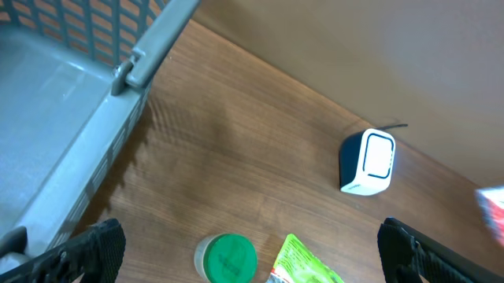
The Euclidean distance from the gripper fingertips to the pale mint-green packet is thirty-seven centimetres.
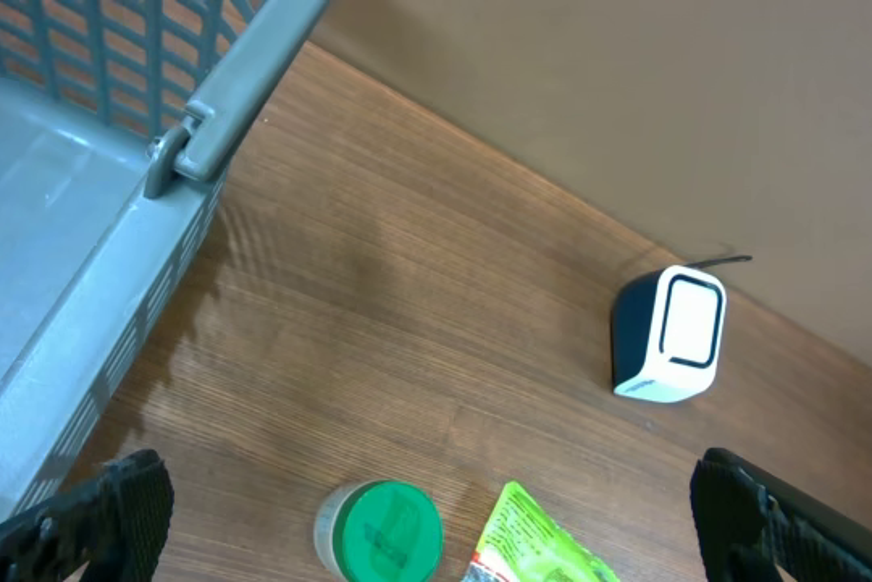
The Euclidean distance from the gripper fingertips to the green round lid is twenty-five centimetres.
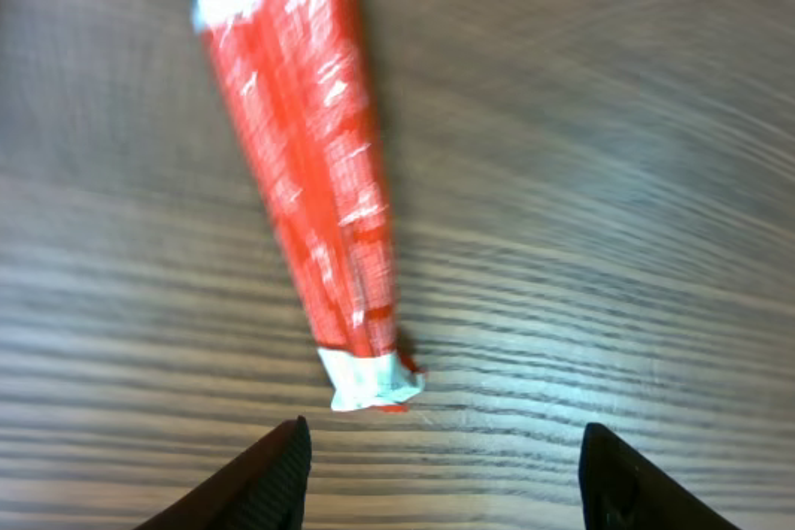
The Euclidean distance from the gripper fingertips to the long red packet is nine centimetres.
